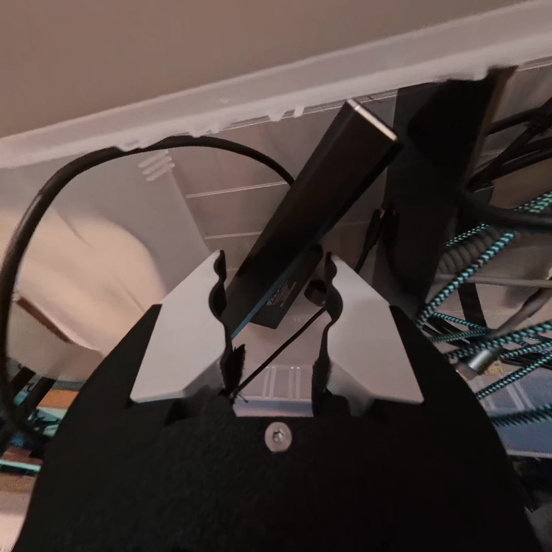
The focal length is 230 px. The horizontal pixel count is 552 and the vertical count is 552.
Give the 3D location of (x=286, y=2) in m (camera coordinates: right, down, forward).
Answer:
(0.004, -0.115, 0.097)

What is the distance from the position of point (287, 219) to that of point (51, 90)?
0.152 metres

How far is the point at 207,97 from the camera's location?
0.367 feet

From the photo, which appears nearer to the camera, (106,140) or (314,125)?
(106,140)

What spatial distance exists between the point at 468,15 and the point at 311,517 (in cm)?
17.2

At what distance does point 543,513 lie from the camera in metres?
1.405

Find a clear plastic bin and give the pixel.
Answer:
(209, 98)

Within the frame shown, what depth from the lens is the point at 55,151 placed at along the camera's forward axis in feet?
0.247

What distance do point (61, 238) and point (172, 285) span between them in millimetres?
96

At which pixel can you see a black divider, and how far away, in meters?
(433,179), 0.080 meters

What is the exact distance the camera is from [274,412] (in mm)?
196

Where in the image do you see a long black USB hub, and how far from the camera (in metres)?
(313, 215), 0.097 metres

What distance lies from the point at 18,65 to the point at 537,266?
34.4 cm

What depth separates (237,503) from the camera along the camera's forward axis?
0.134 feet

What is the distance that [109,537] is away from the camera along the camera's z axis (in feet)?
0.123

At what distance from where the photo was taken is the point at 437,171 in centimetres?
7.7

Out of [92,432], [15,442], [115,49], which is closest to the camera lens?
[92,432]

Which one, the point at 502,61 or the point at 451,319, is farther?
the point at 451,319

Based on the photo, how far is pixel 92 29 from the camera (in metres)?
0.109

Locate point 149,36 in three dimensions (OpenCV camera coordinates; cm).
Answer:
(-5.9, -11.2, 10.8)
